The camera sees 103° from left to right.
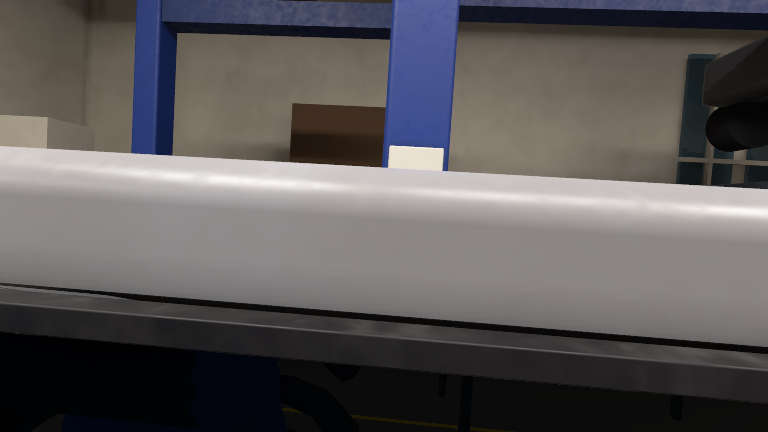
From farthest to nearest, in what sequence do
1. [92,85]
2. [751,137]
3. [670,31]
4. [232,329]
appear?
1. [92,85]
2. [670,31]
3. [751,137]
4. [232,329]

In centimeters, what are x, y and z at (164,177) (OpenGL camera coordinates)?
(-19.9, 3.5, -27.8)

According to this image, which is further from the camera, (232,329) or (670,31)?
(670,31)

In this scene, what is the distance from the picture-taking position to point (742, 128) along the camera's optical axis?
6.773 ft

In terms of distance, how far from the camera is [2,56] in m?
3.092

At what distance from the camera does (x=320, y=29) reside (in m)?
2.082

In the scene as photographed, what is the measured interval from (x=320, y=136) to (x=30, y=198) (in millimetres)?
3339

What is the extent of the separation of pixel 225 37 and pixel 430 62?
3.966m

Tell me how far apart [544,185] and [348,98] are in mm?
3757

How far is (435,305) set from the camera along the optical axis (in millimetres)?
260

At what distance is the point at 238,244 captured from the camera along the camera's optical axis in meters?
0.269

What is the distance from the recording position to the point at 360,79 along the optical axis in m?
3.696

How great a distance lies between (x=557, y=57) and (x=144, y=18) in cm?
396.3

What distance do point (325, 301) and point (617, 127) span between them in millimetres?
4413

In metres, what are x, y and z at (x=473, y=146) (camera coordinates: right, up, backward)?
(1.064, 0.826, -3.641)

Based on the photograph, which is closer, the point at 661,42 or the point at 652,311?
the point at 652,311

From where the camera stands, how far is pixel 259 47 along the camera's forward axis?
147.92 inches

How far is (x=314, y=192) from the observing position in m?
0.269

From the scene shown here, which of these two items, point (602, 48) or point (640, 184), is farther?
point (602, 48)

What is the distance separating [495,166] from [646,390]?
144.42 inches

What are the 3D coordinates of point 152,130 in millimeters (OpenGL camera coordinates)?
(-1596, 589, -2111)

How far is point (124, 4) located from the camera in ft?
12.605

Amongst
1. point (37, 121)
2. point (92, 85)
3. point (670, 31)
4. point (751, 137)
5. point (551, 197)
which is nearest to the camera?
point (551, 197)
